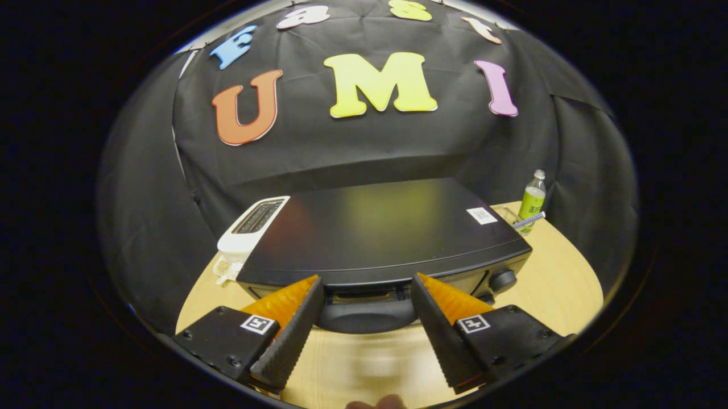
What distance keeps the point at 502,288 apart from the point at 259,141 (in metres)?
0.709

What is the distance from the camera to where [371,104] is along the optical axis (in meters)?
0.482

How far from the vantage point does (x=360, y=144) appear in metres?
0.531

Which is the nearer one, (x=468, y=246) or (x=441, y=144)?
(x=468, y=246)

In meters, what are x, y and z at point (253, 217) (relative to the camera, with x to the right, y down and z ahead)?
(-0.241, 0.026, 0.327)

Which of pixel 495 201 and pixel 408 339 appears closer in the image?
pixel 408 339

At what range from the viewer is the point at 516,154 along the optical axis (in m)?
0.564

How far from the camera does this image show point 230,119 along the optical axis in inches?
16.80

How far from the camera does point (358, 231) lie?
209mm

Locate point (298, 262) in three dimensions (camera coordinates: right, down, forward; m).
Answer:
(-0.071, 0.064, 0.166)

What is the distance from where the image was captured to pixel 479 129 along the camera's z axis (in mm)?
519

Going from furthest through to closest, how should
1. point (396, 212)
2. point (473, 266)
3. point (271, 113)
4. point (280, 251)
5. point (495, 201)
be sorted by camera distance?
point (495, 201)
point (271, 113)
point (396, 212)
point (280, 251)
point (473, 266)

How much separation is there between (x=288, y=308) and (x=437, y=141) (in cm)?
61.8

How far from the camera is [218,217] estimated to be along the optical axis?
0.578 metres

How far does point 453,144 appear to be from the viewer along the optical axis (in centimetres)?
54.4

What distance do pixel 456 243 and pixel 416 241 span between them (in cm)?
4.3

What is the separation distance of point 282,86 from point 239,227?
0.516 metres

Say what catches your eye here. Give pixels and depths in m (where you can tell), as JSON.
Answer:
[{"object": "white slot toaster", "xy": [252, 228], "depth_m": 0.289}, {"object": "small striped stick", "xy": [529, 220]}, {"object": "black toaster oven", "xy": [380, 228], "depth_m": 0.212}, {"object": "round knob", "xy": [503, 280], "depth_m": 0.142}, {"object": "wooden table", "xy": [569, 284]}]
